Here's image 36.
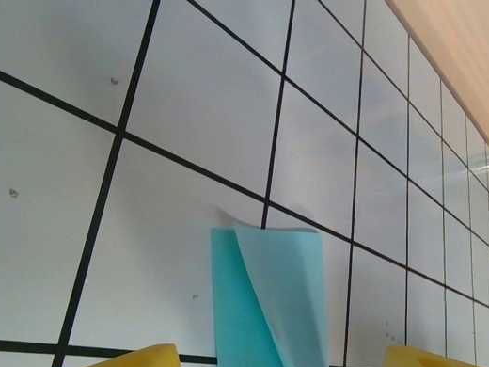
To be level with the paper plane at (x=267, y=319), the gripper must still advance 11.2 cm.
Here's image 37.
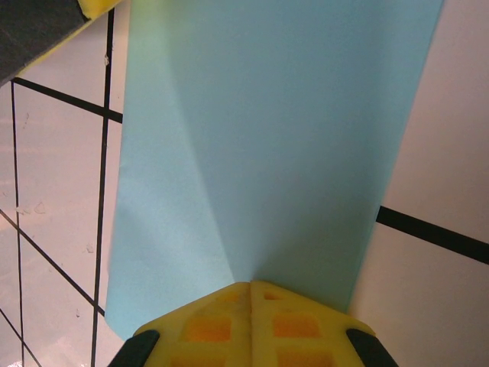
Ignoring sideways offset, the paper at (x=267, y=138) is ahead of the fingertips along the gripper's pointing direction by 1.3 cm.
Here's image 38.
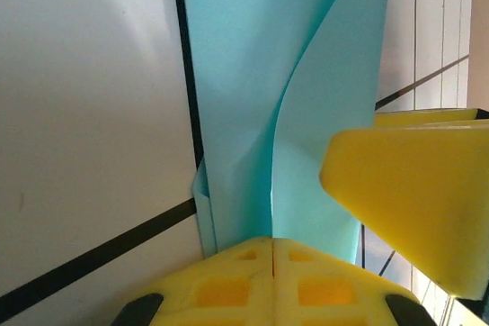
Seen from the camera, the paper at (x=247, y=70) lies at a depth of 9.0 cm.
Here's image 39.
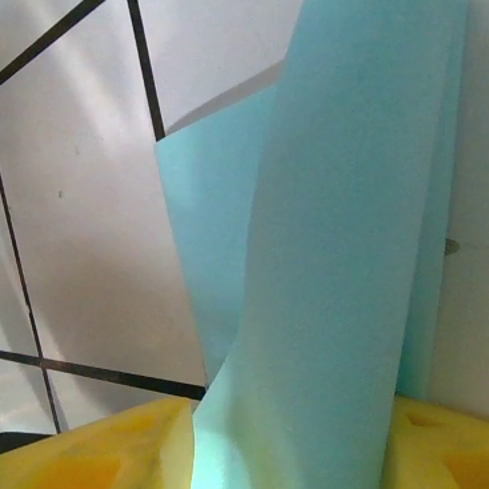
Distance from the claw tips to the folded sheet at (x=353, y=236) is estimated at 3.7 cm.
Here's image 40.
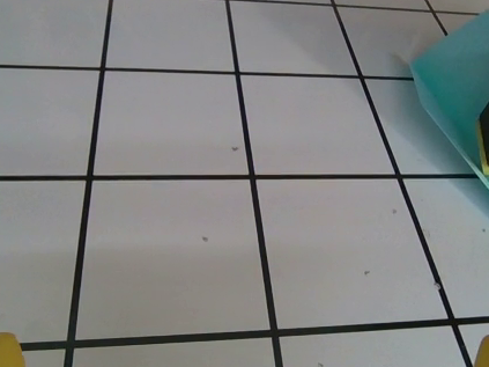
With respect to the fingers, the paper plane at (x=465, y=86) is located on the right.
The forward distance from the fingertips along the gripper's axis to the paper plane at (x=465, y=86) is 27.1 cm.
